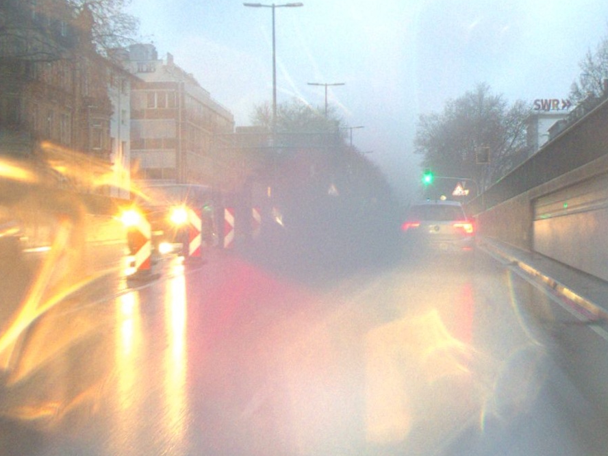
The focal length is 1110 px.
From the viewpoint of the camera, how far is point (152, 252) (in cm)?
2016

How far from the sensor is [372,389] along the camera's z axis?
881 centimetres

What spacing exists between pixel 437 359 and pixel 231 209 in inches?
353

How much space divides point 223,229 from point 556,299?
14.0 m

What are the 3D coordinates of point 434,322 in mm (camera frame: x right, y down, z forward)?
(2670, 1856, 22601)

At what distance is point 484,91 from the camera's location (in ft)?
234

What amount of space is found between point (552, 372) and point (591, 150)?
1133 cm

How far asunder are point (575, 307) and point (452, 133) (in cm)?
5739

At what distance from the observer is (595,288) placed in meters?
17.1

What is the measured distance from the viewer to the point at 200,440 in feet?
80.3

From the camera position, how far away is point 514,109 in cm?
7116

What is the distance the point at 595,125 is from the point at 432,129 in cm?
5336

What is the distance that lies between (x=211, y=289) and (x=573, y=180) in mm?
8840

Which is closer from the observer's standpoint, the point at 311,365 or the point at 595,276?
the point at 595,276

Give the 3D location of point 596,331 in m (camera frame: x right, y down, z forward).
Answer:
(3.46, 1.18, 12.87)

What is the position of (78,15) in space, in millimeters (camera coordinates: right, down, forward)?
(-3044, -2767, 15429)

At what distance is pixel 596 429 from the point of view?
284 inches

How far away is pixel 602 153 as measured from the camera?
62.8 feet

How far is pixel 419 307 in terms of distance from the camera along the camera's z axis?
22.6 metres
